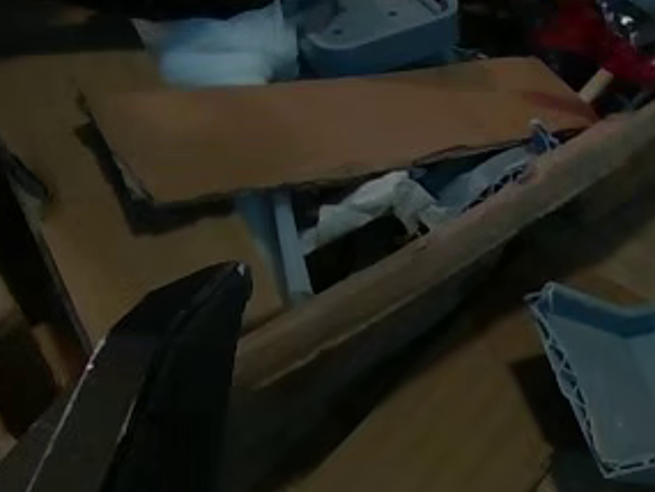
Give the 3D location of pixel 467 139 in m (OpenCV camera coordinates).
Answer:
(0.032, -0.025, 0.211)

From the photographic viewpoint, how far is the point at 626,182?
0.285m

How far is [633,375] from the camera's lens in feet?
0.745

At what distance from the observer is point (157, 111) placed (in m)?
0.194

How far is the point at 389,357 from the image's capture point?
23.7cm

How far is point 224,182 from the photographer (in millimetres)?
182

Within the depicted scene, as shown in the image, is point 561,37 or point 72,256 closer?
point 72,256

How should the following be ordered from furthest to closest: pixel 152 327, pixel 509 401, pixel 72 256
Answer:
pixel 509 401 > pixel 72 256 > pixel 152 327

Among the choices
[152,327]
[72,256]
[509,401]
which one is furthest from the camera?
[509,401]

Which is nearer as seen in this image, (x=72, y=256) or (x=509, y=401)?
(x=72, y=256)

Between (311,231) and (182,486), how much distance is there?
0.101 metres

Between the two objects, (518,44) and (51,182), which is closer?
(51,182)

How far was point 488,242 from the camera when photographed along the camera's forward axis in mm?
206

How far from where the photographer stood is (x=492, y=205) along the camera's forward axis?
203 mm

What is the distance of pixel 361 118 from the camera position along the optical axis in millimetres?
208

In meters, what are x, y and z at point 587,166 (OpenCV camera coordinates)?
(0.064, -0.019, 0.222)

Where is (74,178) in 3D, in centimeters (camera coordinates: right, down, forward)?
(-4.9, -1.4, 18.9)

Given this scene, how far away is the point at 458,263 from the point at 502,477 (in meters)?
0.050

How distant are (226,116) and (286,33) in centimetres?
4.3

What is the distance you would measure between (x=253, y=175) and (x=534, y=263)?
111mm

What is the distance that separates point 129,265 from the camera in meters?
0.175

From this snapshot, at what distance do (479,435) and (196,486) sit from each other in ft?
0.446
